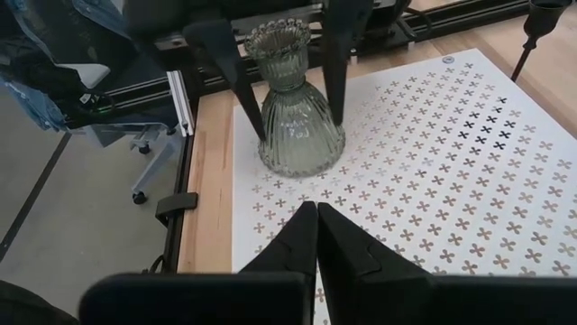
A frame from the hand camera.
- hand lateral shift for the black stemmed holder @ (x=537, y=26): 22.5 cm to the right
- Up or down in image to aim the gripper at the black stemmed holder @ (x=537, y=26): up
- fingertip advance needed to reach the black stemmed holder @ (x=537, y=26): 20.9 cm
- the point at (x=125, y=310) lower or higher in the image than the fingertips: lower
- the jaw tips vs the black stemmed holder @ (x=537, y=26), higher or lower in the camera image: lower
